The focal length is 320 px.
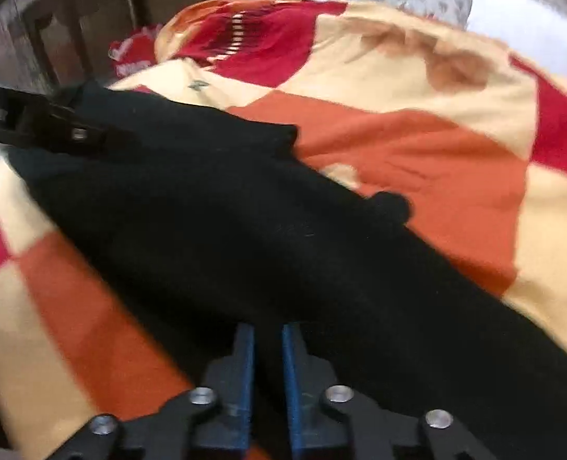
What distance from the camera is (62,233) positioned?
0.184 metres

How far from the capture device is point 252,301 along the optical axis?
0.434 feet

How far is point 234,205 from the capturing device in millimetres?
153

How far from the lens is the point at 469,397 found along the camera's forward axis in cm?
10.5

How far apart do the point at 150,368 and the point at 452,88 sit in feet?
1.047

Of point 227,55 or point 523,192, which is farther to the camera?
point 227,55

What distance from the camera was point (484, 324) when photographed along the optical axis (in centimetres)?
12.3

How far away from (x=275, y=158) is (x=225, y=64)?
0.830 ft

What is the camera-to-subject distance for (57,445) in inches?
3.70

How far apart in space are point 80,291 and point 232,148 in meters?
0.124

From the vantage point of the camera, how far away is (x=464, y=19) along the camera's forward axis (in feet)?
1.984

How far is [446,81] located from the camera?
0.839 feet

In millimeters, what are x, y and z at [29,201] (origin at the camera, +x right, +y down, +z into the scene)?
(-214, -28, 211)

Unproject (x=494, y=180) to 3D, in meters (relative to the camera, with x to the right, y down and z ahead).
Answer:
(0.159, -0.039, 0.204)

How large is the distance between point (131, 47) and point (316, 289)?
5.611 ft

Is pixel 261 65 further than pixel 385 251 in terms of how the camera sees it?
Yes

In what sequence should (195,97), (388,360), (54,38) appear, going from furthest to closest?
(54,38)
(195,97)
(388,360)

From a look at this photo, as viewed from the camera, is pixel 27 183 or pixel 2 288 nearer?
pixel 2 288

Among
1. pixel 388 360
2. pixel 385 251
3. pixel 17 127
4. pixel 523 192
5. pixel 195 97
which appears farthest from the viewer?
pixel 195 97

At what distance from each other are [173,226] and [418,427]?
0.450 feet

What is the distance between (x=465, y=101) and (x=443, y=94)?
0.077 ft

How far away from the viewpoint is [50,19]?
121.4 centimetres

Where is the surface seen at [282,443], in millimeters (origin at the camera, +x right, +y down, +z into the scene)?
(1, 81, 103)
